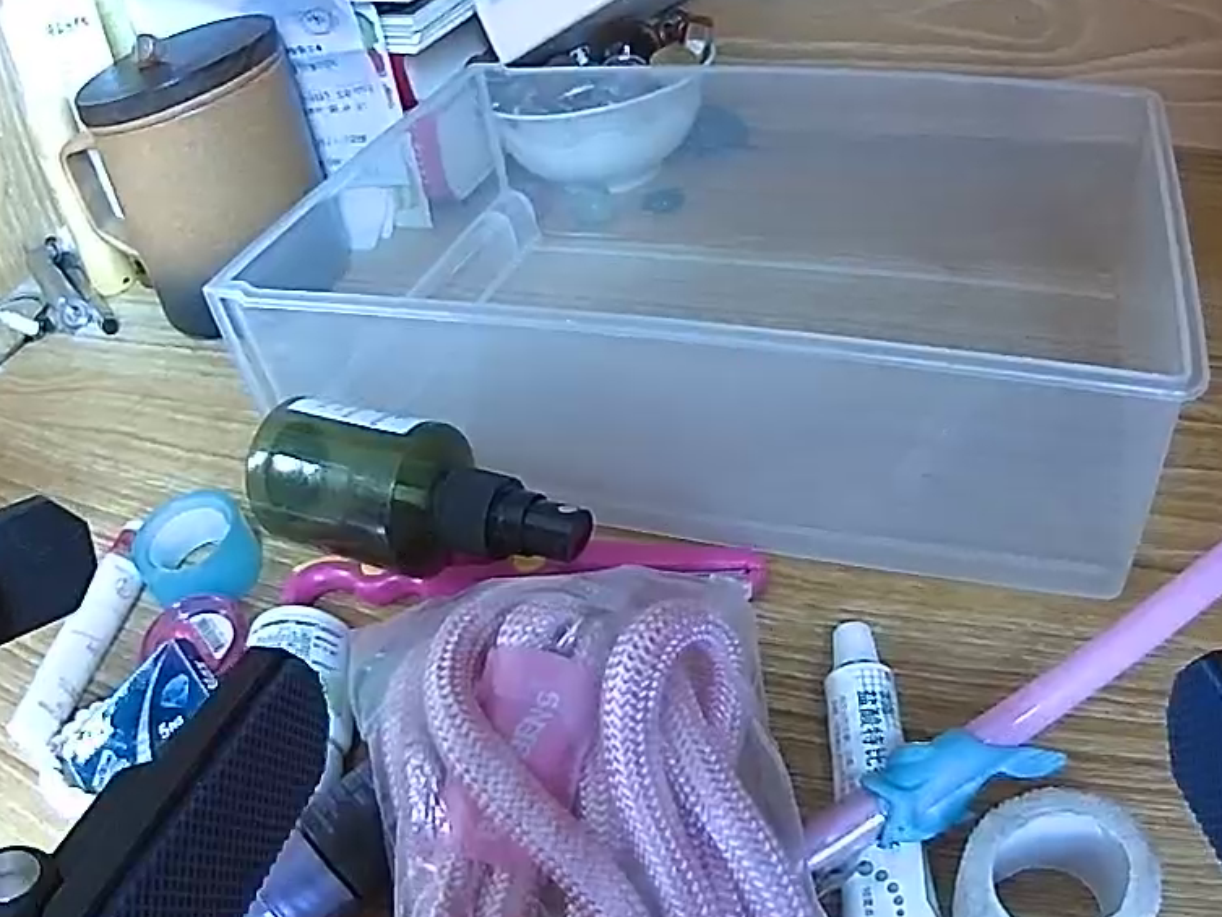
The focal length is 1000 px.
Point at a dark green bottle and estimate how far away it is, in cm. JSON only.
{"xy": [398, 494], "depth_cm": 23.4}
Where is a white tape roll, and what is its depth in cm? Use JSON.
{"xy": [1047, 831], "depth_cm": 17.2}
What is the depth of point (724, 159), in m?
0.37
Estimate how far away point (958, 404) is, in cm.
20.8
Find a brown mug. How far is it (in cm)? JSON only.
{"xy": [198, 142], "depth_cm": 32.6}
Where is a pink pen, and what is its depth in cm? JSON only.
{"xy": [1109, 654], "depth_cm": 18.2}
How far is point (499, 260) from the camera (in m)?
0.39
